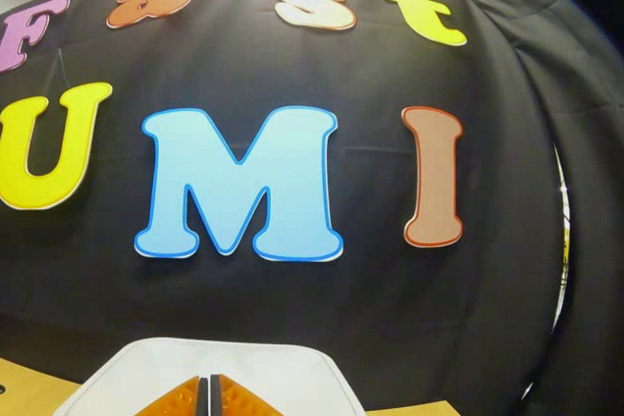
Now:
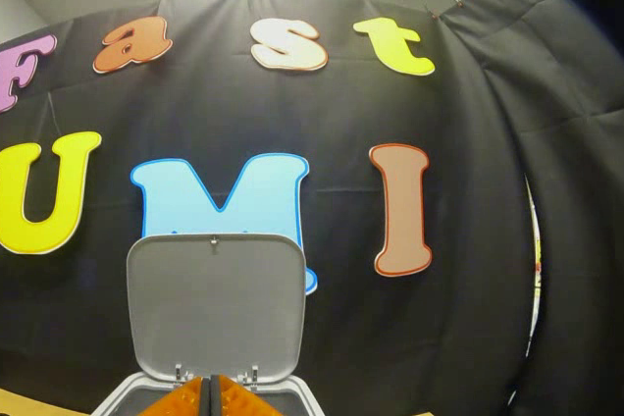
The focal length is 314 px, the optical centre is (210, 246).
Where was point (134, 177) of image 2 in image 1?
[147, 127]
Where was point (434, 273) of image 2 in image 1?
[463, 248]
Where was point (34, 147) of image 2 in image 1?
[41, 100]
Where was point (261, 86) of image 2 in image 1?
[285, 43]
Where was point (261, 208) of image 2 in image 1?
[285, 161]
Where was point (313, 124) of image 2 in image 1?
[341, 82]
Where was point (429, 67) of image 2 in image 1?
[461, 38]
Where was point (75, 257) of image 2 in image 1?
[80, 214]
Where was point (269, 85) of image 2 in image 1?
[294, 42]
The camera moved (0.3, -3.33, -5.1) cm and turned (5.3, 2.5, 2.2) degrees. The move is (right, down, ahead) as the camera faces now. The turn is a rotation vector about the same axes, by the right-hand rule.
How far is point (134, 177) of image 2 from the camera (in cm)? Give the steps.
Same point in image 1: (147, 127)
Lens distortion: too large to triangulate
Depth ≈ 57.7 cm
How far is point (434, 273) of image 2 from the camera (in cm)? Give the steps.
Same point in image 1: (463, 248)
Lens distortion: too large to triangulate
Depth ≈ 53.1 cm
